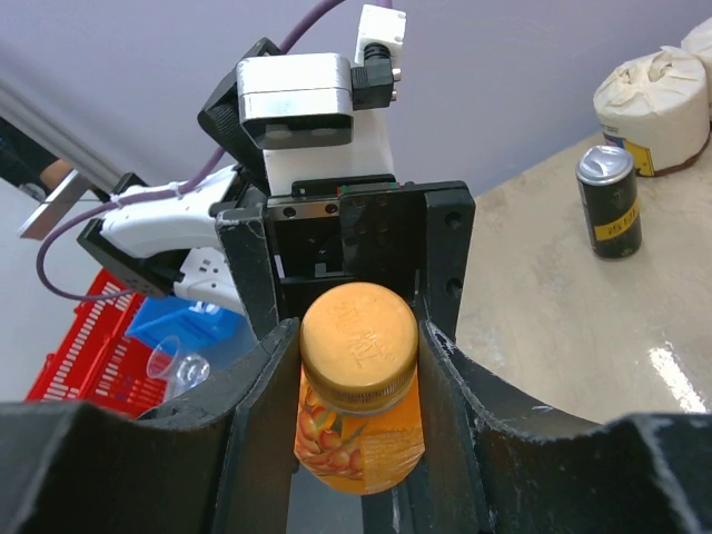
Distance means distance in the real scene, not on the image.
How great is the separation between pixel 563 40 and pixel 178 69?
54.5 cm

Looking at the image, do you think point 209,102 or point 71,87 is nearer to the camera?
point 209,102

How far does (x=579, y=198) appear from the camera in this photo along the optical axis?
635mm

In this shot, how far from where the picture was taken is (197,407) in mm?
73

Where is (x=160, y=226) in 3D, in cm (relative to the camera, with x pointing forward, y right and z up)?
(39.3, -18.4, 4.3)

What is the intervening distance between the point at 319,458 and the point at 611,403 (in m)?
0.408

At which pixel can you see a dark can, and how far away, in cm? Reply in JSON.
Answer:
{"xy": [605, 200], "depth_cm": 47.1}

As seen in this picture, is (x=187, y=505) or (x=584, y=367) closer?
(x=187, y=505)

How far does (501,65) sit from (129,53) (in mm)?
524

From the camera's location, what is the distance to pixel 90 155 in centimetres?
71.1

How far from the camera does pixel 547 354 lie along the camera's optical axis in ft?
1.751

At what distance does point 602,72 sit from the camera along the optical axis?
64.0 cm

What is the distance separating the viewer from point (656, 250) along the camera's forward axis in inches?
20.81

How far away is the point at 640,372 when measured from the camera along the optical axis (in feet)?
1.529

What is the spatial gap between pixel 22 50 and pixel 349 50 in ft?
1.477

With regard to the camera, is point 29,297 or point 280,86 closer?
point 280,86

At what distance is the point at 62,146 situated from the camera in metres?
0.687

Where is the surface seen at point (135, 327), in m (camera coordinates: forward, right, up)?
(0.901, -0.476, -0.112)
